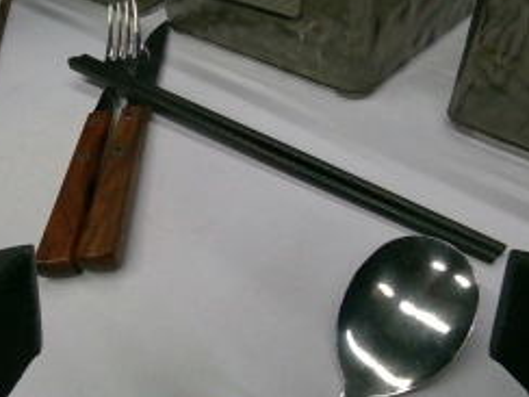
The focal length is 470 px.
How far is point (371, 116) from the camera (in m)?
0.217
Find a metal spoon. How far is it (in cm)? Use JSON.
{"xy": [406, 317], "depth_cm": 13.7}
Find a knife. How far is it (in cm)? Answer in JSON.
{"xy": [102, 239], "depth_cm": 17.4}
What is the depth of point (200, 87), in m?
0.254
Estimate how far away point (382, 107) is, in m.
0.219
